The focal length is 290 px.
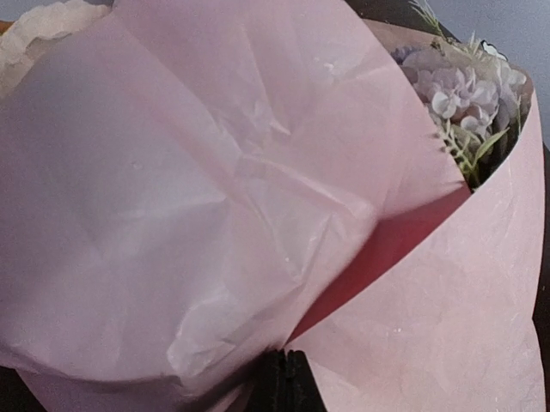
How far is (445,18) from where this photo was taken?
0.47 metres

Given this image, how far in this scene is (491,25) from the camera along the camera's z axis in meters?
0.40

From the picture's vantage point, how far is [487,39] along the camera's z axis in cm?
42.7
